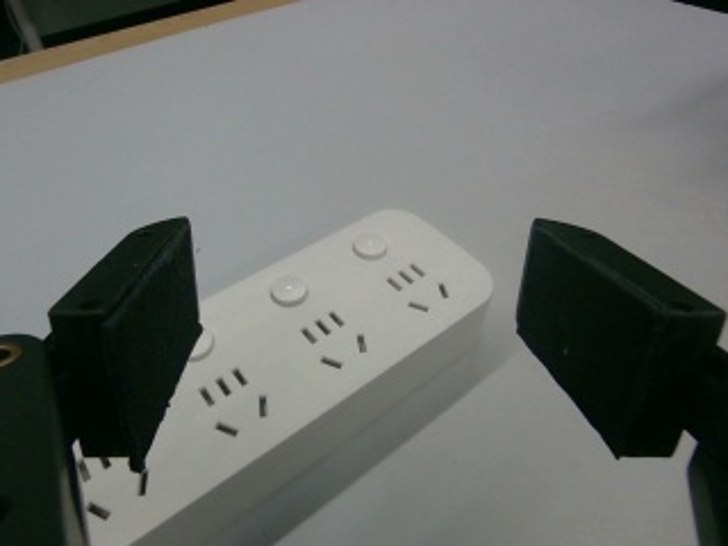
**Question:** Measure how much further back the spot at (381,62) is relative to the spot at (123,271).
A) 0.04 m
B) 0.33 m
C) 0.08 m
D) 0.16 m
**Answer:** B

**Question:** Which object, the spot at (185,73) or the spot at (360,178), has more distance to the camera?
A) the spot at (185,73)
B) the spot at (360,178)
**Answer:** A

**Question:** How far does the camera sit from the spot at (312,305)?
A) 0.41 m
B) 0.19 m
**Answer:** B

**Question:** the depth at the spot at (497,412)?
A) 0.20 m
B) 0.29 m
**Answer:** A

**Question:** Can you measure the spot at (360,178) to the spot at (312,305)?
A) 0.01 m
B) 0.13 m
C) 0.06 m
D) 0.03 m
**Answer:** B

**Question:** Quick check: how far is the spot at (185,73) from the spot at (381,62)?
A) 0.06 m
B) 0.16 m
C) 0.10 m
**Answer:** B

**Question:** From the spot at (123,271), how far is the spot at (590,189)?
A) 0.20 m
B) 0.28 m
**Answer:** B

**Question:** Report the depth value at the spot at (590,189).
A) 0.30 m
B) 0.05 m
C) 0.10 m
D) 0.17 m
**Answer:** A

